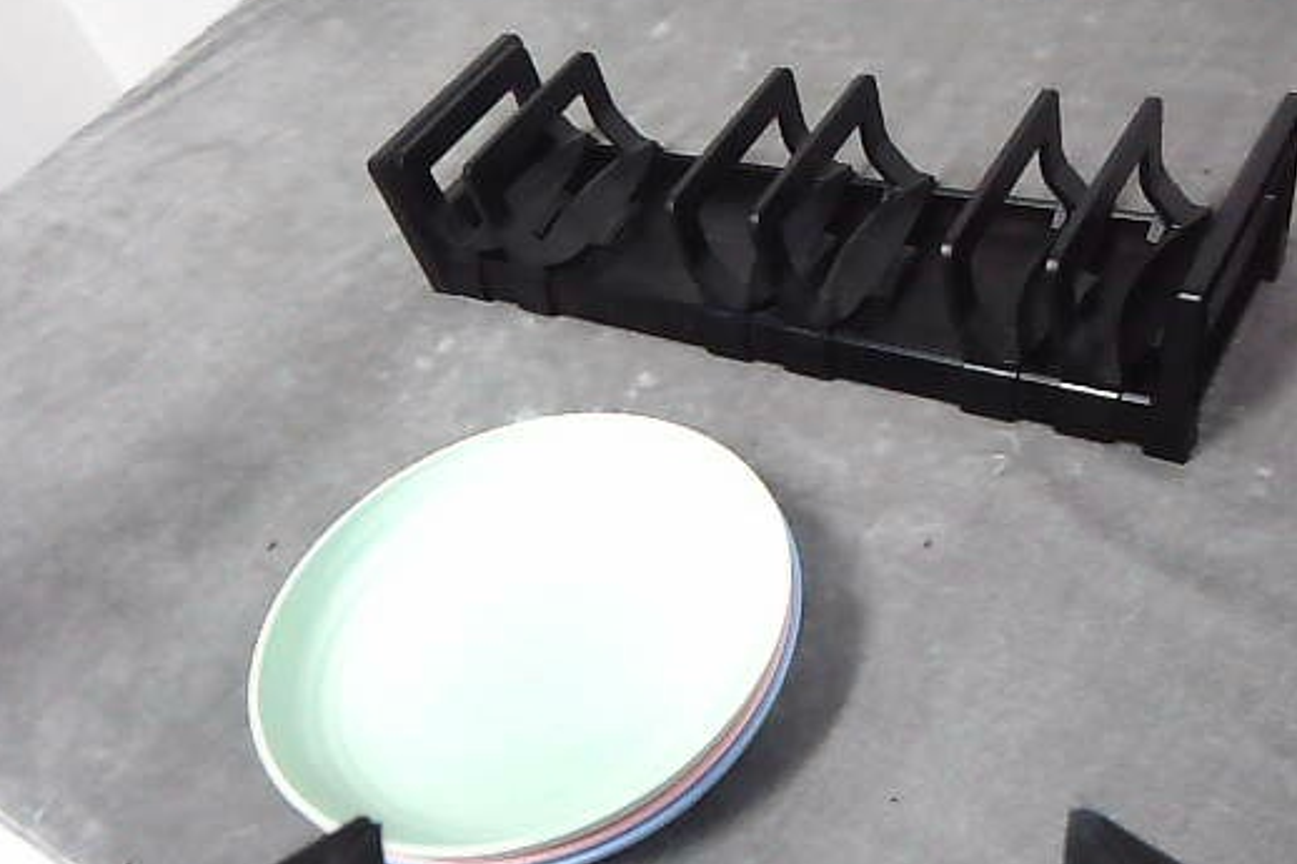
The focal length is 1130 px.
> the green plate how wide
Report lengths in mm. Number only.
199
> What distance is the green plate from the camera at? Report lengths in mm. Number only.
446
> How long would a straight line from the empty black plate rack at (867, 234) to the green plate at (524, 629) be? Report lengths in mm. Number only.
237
